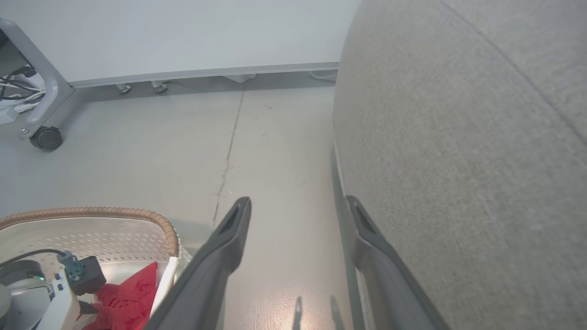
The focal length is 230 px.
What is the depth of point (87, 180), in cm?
46.9
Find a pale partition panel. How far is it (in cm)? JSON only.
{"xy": [183, 36], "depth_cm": 49.5}
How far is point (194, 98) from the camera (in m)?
0.618
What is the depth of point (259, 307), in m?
0.320
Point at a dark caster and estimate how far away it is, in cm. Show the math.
Position in the image: (46, 138)
Edges: (38, 147), (57, 129)
Apparent span = √((57 − 38)² + (147 − 129)²) = 26 px
Real span ≈ 5.7 cm
Distance = focal length × real span / apparent span = 230 × 5.7 / 26 = 50.4 cm
